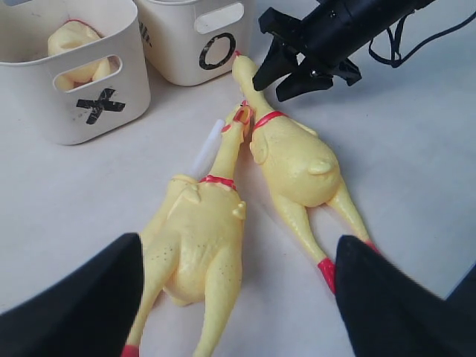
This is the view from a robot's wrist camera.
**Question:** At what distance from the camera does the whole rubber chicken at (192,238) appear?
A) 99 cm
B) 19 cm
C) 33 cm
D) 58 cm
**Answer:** C)

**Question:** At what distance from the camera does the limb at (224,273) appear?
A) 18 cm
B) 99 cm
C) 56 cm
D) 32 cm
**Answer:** D)

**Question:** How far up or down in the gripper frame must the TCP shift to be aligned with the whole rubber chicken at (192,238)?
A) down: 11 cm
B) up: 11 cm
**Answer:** A)

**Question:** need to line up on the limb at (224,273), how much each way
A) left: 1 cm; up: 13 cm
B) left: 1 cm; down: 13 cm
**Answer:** B)

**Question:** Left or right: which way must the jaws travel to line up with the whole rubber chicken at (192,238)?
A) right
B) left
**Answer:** B)

